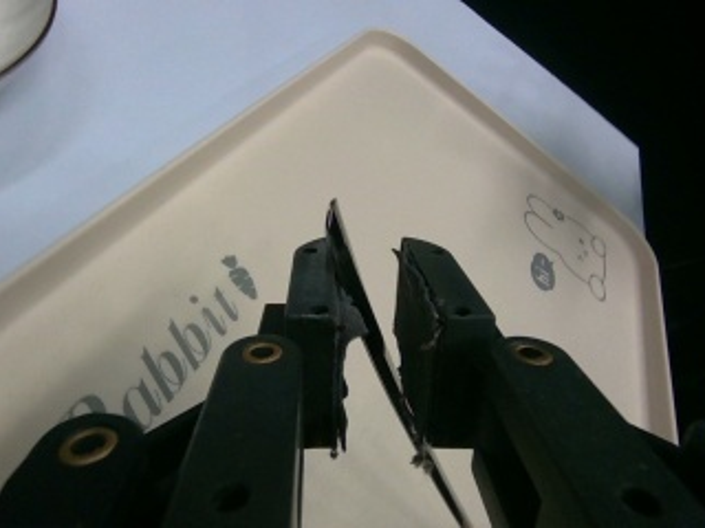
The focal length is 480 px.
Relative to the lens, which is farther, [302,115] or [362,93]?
[362,93]

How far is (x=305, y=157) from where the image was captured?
24.0 centimetres

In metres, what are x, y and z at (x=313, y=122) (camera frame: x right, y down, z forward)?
(-0.021, -0.077, 0.260)

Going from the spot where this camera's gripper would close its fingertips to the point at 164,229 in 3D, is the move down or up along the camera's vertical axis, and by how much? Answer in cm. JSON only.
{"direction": "up", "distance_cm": 2.0}

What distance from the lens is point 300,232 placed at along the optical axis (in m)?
0.21

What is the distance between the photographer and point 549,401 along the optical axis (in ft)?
0.21

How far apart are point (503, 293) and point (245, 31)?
8.33 inches

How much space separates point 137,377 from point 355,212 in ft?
0.43

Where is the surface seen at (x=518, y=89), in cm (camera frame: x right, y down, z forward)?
(15.3, -16.2, 45.0)

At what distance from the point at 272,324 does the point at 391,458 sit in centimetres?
10.6

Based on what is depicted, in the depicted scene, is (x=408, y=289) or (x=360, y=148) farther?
(x=360, y=148)

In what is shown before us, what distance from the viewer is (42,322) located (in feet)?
0.45

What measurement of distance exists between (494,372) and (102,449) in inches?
2.11

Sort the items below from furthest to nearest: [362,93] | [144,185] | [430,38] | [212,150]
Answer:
[430,38] > [362,93] > [212,150] > [144,185]

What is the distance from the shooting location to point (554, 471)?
0.176ft

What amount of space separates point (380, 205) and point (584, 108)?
0.37m

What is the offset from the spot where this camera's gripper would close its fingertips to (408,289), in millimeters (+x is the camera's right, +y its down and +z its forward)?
(8, -3, -18)

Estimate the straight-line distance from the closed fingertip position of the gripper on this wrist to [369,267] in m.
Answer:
0.11

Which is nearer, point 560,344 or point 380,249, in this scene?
point 380,249

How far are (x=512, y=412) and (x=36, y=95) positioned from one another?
206mm

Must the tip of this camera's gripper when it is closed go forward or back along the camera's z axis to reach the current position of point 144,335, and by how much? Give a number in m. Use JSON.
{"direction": "forward", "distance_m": 0.036}

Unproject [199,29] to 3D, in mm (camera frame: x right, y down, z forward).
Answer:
(-85, -130, 258)

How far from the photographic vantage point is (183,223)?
0.594ft

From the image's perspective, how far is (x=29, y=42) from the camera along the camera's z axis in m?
0.15

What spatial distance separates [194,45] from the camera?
24.8 cm

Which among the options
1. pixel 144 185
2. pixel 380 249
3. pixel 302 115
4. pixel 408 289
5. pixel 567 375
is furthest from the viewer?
pixel 302 115

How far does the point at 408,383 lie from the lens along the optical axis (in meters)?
0.09
